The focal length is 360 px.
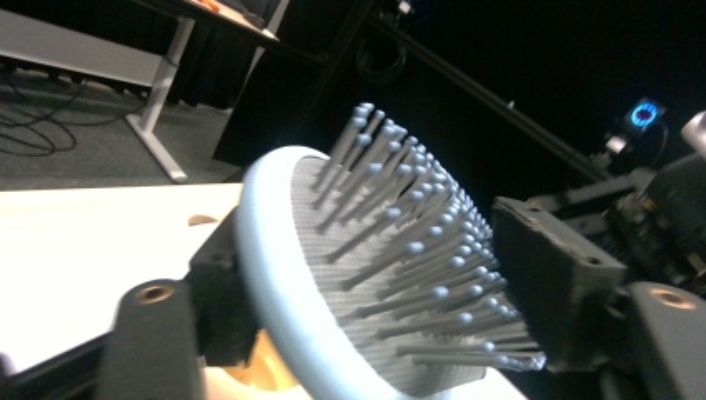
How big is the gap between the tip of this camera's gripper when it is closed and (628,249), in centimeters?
12.8

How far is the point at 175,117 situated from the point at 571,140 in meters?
1.91

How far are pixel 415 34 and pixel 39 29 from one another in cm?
130.4

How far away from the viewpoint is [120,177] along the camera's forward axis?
4.600 feet

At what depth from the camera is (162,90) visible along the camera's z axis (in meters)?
1.60

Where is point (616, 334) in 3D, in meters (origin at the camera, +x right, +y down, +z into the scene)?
(0.050, 0.025, 0.068)

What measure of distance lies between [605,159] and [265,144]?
1254 millimetres

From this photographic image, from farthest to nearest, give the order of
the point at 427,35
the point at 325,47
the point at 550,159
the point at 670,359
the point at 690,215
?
1. the point at 325,47
2. the point at 427,35
3. the point at 550,159
4. the point at 690,215
5. the point at 670,359

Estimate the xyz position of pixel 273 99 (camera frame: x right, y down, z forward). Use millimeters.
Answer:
(-332, -423, 1516)

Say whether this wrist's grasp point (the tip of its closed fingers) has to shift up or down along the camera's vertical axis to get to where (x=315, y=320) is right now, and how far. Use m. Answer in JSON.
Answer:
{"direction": "down", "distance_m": 0.018}

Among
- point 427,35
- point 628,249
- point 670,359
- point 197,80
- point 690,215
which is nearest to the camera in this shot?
point 670,359

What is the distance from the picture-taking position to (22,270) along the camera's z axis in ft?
0.91

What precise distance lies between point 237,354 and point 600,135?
1297 millimetres

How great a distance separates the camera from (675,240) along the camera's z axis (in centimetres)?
14.8

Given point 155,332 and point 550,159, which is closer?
point 155,332

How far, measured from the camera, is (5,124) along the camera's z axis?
1.29 meters

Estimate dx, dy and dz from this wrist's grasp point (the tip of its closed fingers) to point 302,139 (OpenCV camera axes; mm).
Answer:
(-226, -266, 1425)

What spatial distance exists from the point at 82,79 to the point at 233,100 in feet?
2.80

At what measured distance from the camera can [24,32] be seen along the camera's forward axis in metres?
1.20

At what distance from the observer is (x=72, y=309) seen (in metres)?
0.28

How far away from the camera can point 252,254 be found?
6.8 cm

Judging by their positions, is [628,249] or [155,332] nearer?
[155,332]

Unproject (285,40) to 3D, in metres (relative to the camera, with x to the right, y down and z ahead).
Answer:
(-0.271, -0.639, 1.447)

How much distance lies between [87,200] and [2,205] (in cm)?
6.9

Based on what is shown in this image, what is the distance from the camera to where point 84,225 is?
363mm

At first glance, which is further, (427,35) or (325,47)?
(325,47)

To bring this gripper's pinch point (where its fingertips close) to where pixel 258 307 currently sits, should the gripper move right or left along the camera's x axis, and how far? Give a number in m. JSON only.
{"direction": "left", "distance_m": 0.030}
